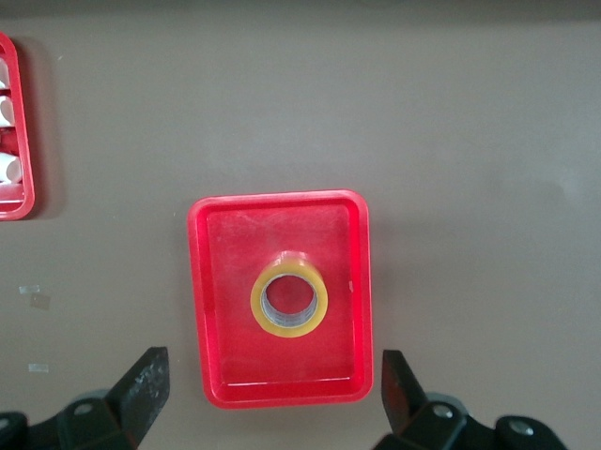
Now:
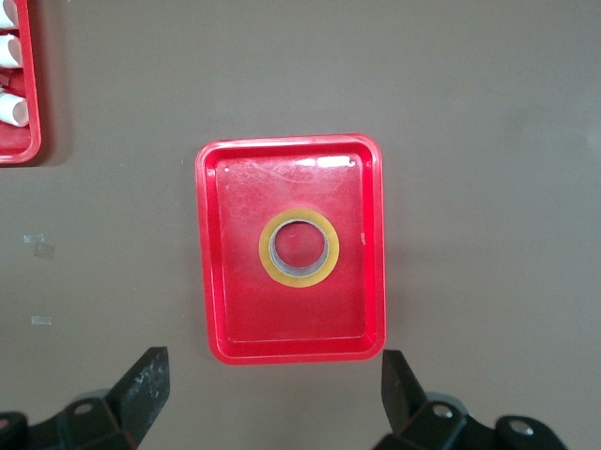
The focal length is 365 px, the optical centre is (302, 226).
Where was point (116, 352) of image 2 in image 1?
hidden
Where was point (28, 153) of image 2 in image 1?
[22, 209]
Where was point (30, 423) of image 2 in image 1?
on the gripper
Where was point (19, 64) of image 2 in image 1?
[11, 123]
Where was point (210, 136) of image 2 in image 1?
[202, 190]
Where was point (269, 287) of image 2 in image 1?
[261, 333]
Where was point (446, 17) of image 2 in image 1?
[429, 73]
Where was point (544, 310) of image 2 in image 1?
[524, 351]
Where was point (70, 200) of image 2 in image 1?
[65, 252]
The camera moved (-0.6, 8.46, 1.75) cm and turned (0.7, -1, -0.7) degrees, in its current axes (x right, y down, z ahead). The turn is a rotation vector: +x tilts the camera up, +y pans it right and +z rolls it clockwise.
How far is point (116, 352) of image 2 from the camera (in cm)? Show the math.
Match in image 1: hidden, so can't triangulate
Depth by eye ≈ 57.8 cm
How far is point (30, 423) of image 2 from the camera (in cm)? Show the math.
Match in image 1: it moves with the camera, so can't triangulate
Depth by eye ≈ 58.9 cm
